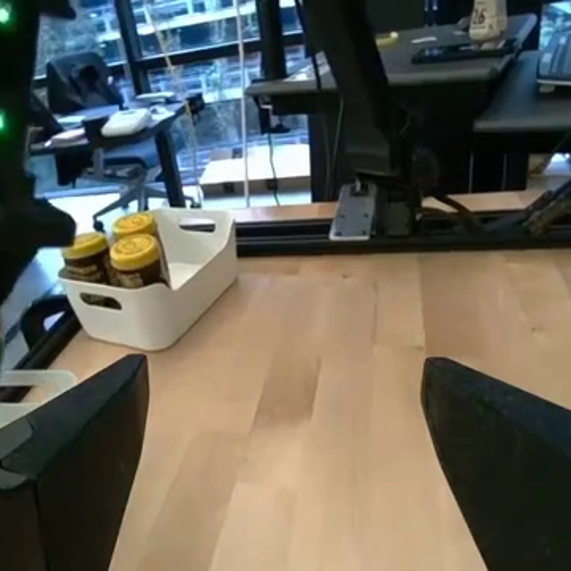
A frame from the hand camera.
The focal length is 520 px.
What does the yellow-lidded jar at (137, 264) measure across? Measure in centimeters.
5 centimetres
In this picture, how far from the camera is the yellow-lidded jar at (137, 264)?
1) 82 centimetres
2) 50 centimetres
2)
